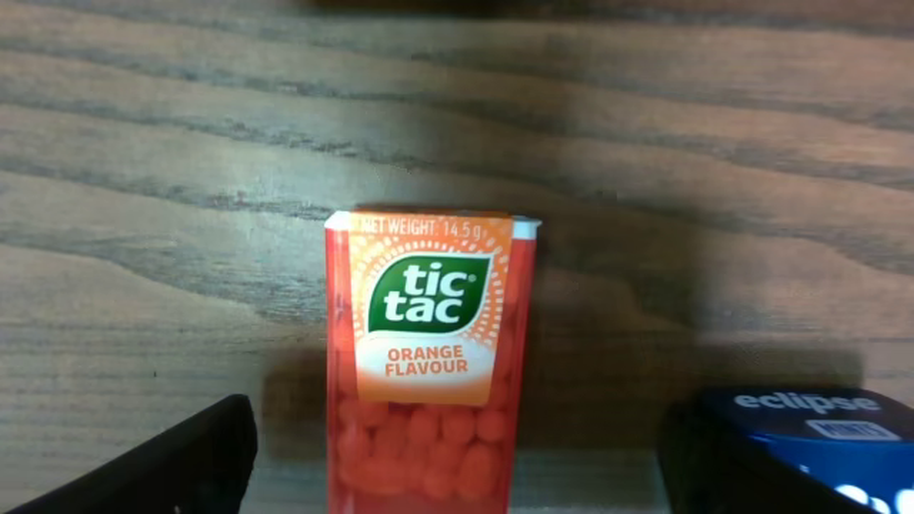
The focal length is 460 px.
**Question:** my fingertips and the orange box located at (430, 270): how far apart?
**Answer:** 1.4 in.

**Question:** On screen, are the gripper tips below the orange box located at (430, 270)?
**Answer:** Yes.

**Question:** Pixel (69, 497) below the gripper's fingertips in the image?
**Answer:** Yes.

